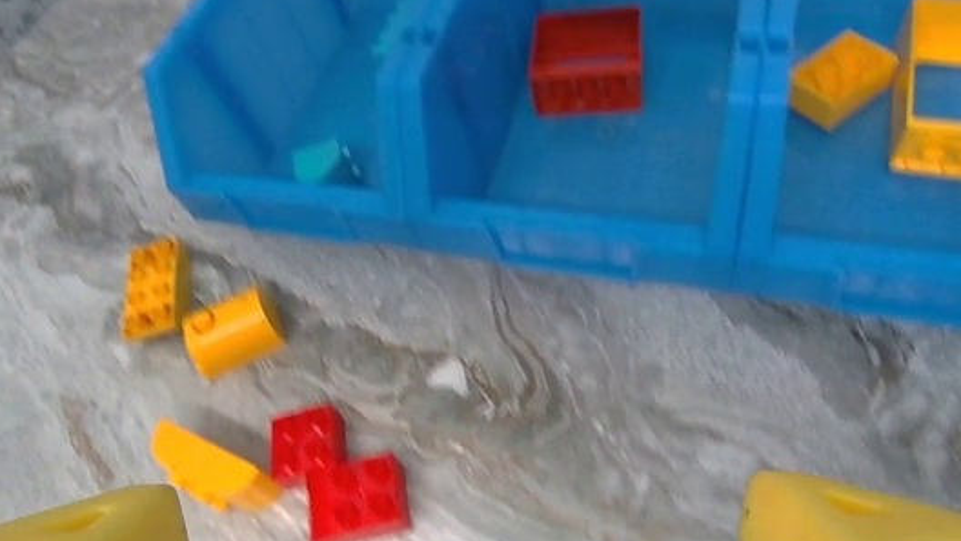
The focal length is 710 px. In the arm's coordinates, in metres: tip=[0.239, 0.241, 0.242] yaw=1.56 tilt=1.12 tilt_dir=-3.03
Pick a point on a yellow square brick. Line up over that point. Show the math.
Yellow square brick: at (849, 70)
Where the gripper would land: below the picture
Gap right in the picture ≈ 0.170 m
Gap up in the picture ≈ 0.274 m
Picture right, in the arm's axes = (cos(yaw), sin(yaw)) = (cos(1.56), sin(1.56)) = (0.011, 1.000)
Picture up, in the arm's axes = (-sin(yaw), cos(yaw)) = (-1.000, 0.011)
Move = gap right * picture right + gap up * picture up = 0.170 * (0.011, 1.000) + 0.274 * (-1.000, 0.011) = (-0.272, 0.173) m
New position = tip + move = (0.239, 0.241) + (-0.272, 0.173) = (-0.033, 0.414) m
Distance to move = sqrt((-0.272)^2 + 0.173^2) = 0.322 m
Lined up before the move (within 0.02 m)? 0.322 >= 0.02, so no
